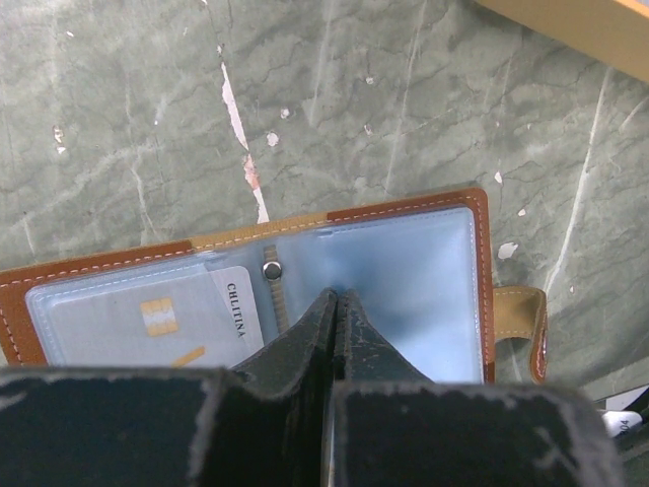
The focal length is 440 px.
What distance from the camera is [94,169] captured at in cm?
13.1

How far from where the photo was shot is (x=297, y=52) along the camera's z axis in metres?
0.133

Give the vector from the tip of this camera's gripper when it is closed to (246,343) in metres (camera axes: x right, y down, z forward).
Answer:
(-0.031, 0.015, 0.000)

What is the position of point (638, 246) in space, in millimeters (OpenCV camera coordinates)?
(133, 1, 175)

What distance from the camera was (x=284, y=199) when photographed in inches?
5.64

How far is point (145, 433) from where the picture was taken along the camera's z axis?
0.032m

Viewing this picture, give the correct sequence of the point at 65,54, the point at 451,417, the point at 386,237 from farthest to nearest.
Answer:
1. the point at 386,237
2. the point at 65,54
3. the point at 451,417

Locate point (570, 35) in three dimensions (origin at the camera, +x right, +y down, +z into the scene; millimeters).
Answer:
(82, -69, 139)

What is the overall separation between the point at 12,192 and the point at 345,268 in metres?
0.100

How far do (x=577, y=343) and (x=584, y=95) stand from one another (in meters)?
0.103

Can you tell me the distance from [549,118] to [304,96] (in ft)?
0.292

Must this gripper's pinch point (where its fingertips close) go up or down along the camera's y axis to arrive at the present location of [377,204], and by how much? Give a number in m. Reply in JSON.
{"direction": "up", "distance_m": 0.032}

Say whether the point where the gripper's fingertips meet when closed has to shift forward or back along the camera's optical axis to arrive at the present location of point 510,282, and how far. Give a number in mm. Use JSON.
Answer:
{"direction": "forward", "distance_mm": 19}

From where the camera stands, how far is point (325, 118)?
13.9 cm

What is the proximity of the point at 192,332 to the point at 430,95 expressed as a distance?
11.0 cm

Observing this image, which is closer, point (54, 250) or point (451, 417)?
point (451, 417)

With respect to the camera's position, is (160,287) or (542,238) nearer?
(160,287)

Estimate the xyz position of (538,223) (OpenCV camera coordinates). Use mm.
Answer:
(83, -8, 163)

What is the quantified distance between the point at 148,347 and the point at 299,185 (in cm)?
7.1

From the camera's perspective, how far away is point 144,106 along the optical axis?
12.9 cm

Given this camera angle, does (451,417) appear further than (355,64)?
No

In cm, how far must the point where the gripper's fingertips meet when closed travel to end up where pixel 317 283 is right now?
0.9

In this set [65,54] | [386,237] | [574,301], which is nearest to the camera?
[65,54]

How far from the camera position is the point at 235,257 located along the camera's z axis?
0.144 meters

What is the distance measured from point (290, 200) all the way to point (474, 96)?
7.2 cm

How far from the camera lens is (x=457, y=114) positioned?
0.480 feet

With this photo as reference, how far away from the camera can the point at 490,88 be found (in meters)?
0.146
